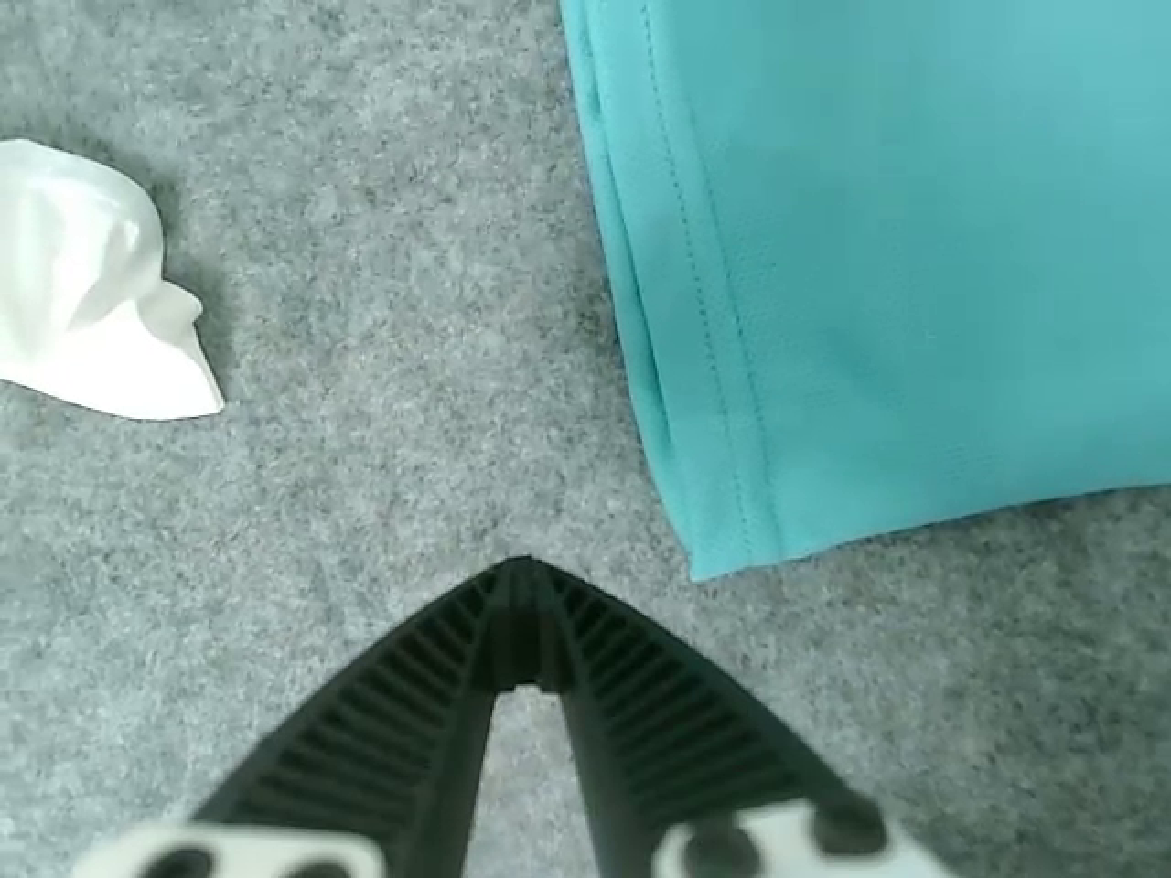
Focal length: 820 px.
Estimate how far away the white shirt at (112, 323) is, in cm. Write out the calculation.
Actual span ≈ 5.4 cm
Opposite edges: (112, 169), (112, 414)
Span in pixels = 414 - 169 = 245 px
Distance from the camera = focal length · actual span / span in pixels = 820 · 5.4 / 245 = 18.1 cm
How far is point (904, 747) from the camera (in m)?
0.184
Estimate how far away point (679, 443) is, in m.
0.181
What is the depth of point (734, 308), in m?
0.175
